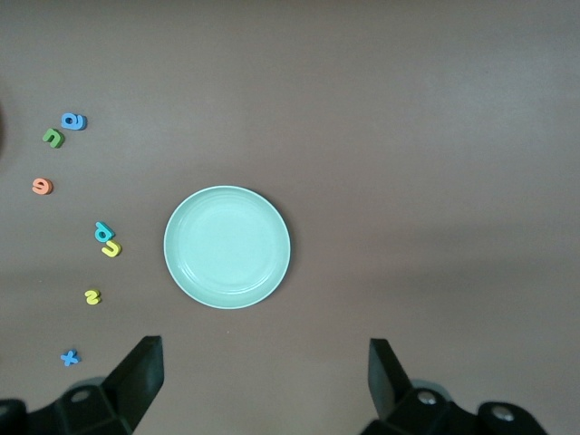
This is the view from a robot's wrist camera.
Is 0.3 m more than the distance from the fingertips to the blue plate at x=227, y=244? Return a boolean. False
